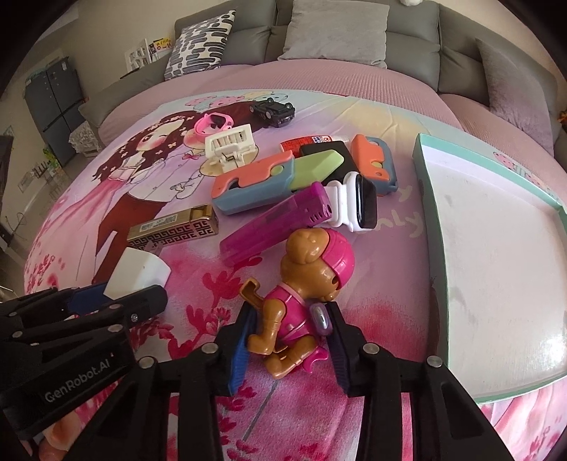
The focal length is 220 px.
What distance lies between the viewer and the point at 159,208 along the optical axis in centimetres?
18.0

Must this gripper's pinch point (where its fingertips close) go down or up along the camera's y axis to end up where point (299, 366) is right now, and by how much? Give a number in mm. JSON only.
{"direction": "down", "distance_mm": 24}

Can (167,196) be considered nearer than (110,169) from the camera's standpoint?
Yes

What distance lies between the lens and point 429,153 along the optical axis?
17.7cm

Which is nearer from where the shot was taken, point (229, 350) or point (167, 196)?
point (229, 350)

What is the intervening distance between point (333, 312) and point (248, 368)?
0.055 metres

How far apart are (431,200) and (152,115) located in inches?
21.61

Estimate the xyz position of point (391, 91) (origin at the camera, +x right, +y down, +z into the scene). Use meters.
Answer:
(0.236, -0.360, 0.354)

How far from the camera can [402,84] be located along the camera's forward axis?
39.9cm

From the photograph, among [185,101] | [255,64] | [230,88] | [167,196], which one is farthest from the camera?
[255,64]

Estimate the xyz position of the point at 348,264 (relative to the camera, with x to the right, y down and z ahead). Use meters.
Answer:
(0.030, 0.007, 0.104)

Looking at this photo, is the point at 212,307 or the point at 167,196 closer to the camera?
the point at 212,307

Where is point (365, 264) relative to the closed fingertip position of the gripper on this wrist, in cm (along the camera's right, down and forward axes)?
(5.0, -2.8, 0.7)

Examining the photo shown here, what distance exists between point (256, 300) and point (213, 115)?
271mm

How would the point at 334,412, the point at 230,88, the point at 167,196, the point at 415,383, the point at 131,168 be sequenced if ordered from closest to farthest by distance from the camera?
the point at 415,383 → the point at 334,412 → the point at 167,196 → the point at 131,168 → the point at 230,88

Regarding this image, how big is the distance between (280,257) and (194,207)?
7.5cm

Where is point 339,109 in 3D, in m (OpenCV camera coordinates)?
(0.075, -0.206, 0.263)

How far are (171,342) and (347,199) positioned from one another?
13.2 cm

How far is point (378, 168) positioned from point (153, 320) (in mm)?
206

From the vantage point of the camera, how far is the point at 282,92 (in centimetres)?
32.0

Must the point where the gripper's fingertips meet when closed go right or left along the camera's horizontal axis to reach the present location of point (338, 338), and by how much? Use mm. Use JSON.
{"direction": "right", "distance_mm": 20}

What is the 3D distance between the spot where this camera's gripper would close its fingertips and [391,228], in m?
0.095

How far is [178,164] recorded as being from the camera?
8.75 inches

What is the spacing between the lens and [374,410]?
47 mm

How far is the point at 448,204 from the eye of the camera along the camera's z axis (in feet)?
0.502

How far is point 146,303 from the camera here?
0.346 ft

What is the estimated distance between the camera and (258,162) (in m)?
0.157
